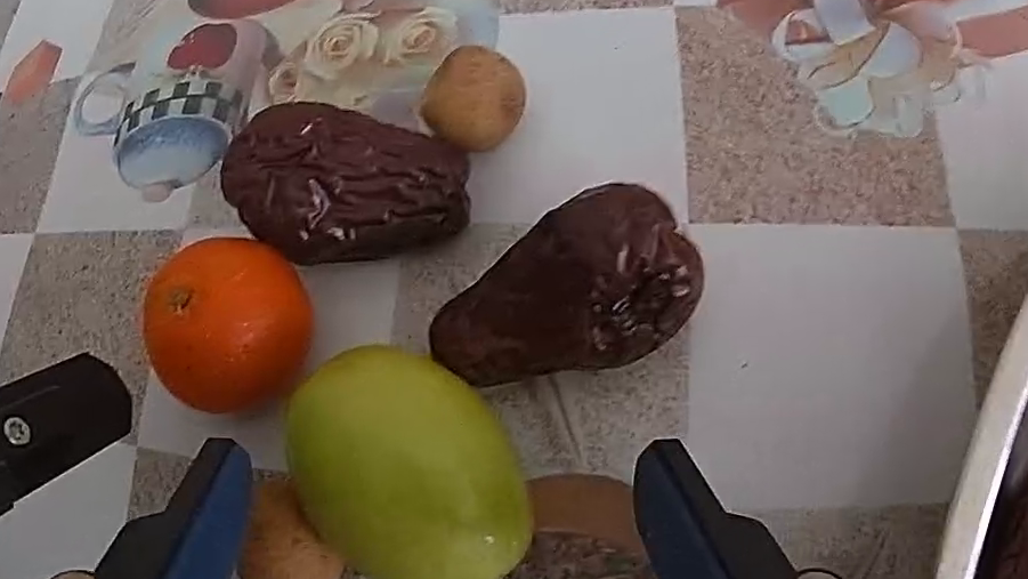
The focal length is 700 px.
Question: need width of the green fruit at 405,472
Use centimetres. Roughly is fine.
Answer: ~5 centimetres

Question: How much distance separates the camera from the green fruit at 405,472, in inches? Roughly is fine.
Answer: ~4 inches

